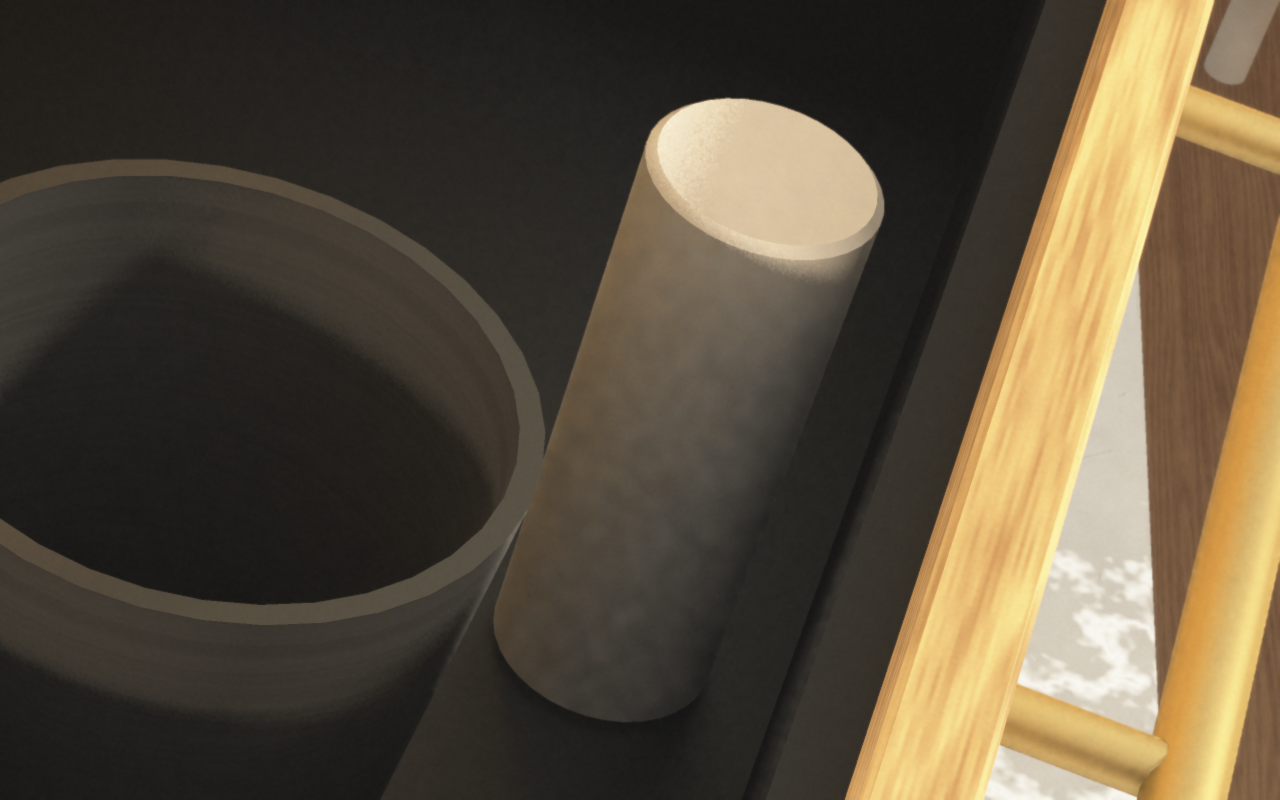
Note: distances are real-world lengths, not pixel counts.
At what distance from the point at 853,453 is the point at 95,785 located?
0.208 meters

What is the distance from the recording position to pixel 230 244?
1.615ft

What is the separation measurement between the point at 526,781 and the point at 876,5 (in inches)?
8.41

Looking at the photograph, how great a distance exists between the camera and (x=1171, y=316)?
241.6cm

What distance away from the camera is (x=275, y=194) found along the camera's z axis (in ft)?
1.602

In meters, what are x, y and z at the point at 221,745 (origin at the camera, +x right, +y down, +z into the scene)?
(-0.046, 0.038, 0.449)

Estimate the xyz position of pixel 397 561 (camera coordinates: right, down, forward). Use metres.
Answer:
(-0.029, 0.020, 0.498)

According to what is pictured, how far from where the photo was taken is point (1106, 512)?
3.525ft

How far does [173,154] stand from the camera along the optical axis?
64.9cm

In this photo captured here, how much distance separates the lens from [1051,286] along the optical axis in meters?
0.479

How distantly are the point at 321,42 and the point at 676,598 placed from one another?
0.158 meters

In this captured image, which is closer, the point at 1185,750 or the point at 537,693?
the point at 1185,750

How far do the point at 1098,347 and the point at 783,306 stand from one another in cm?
6.6

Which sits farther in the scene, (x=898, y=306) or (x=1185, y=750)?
(x=898, y=306)

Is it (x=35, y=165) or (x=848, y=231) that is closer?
(x=848, y=231)

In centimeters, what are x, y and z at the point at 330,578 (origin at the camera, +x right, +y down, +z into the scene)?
(-3.8, 2.2, 50.9)

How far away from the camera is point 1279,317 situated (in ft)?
1.909

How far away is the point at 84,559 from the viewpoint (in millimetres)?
517

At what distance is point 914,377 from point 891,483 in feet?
0.068

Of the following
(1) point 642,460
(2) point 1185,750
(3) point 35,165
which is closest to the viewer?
(2) point 1185,750

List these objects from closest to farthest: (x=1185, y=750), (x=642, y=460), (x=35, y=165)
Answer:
(x=1185, y=750) → (x=642, y=460) → (x=35, y=165)

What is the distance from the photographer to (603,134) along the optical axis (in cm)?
68.2

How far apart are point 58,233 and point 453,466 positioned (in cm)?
5.4
